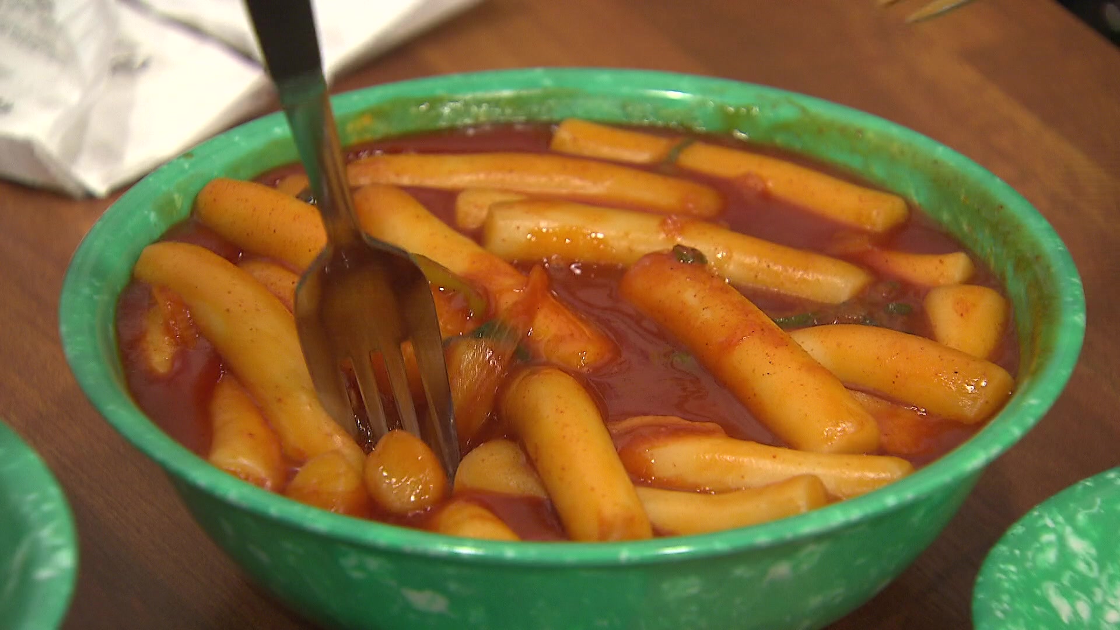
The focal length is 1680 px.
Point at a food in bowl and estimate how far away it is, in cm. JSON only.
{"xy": [588, 334], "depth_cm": 33.1}
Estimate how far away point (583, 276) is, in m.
0.35
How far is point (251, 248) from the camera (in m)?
0.36
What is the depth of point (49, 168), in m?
0.44
